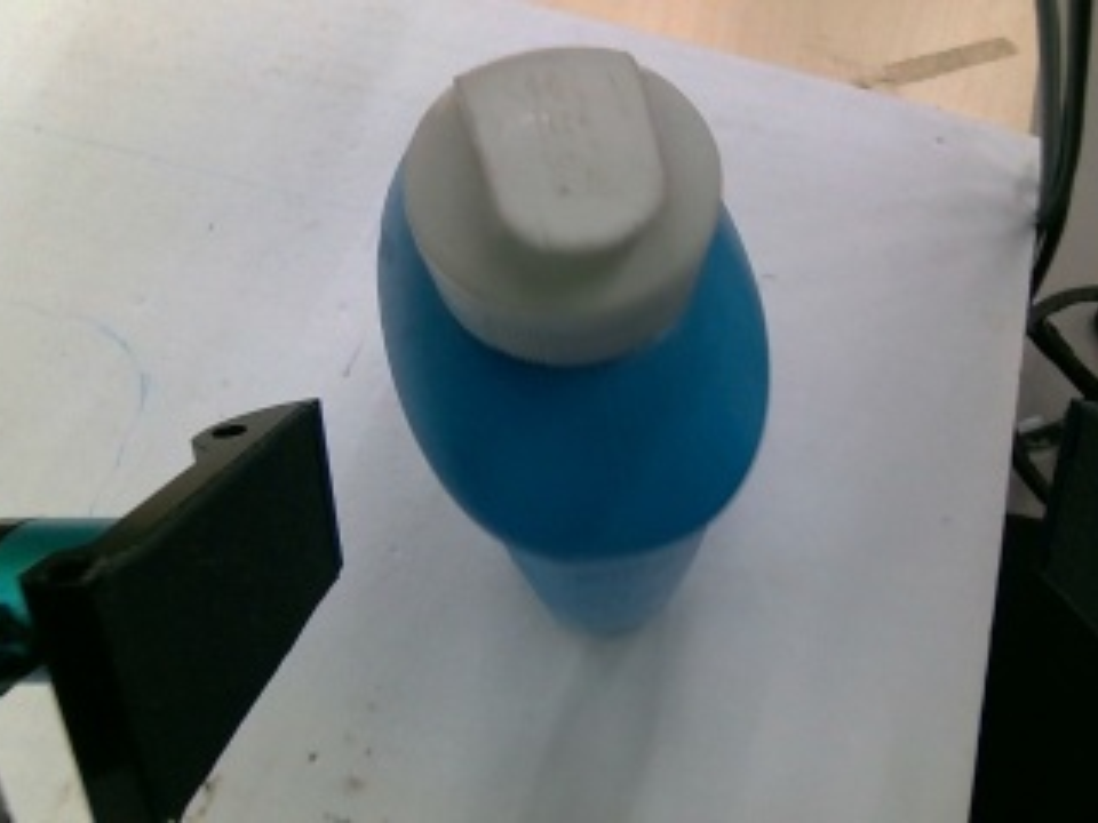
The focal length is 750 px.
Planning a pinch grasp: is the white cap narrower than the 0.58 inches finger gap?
No
